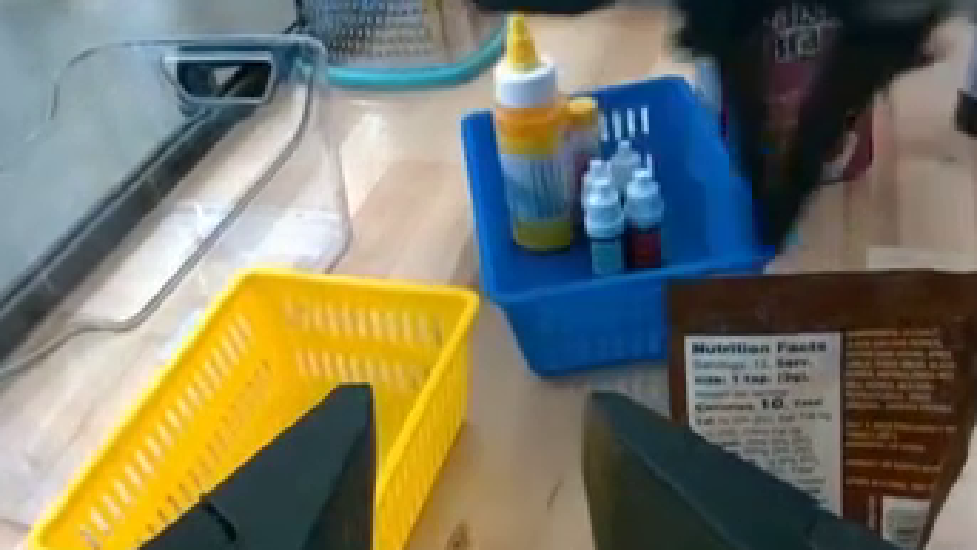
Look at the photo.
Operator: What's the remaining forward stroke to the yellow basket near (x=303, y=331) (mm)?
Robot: 272
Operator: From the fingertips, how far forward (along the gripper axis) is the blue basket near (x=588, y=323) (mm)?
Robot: 244
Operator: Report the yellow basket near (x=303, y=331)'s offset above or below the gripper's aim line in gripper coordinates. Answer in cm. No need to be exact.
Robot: 11 down
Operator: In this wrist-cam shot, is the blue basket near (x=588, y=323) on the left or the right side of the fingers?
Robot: right
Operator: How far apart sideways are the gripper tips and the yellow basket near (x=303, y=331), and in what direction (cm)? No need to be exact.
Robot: 5 left
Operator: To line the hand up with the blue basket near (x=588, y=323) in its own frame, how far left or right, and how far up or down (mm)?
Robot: 66 right / 93 down
